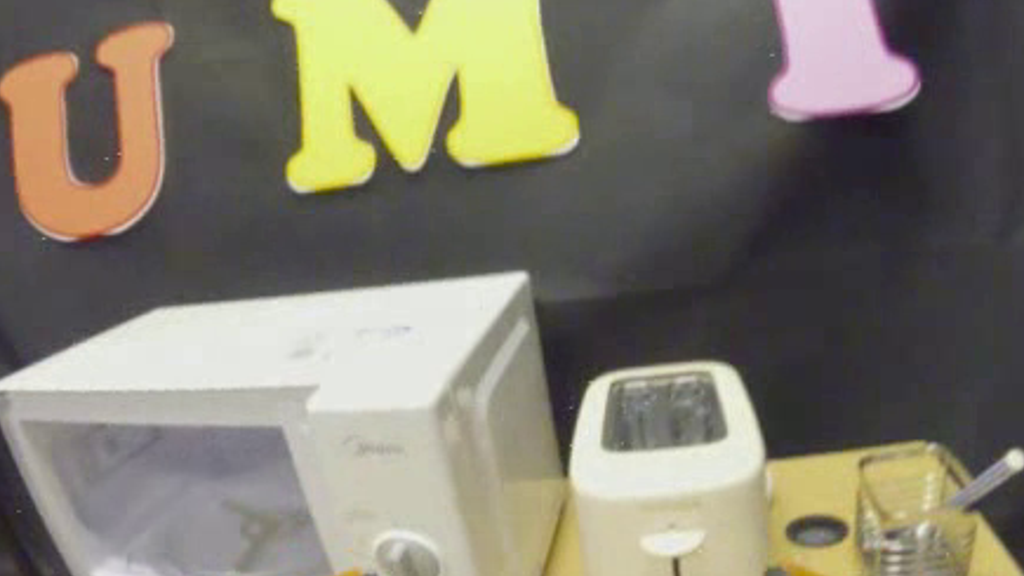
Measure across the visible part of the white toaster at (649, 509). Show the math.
Physical size ≈ 12.2 cm
Opposite edges: (575, 515), (768, 500)
Size in pixels = √((768 - 575)² + (515 - 500)²) = 194 px
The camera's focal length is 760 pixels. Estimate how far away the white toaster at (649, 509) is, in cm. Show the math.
Depth = focal length · physical size / size in pixels = 760 · 12.2 / 194 = 47.8 cm
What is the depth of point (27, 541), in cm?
49.7
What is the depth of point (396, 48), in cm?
82.7
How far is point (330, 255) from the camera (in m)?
0.879
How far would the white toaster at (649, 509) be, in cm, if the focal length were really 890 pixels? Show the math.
Depth = focal length · physical size / size in pixels = 890 · 12.2 / 194 = 56.0 cm
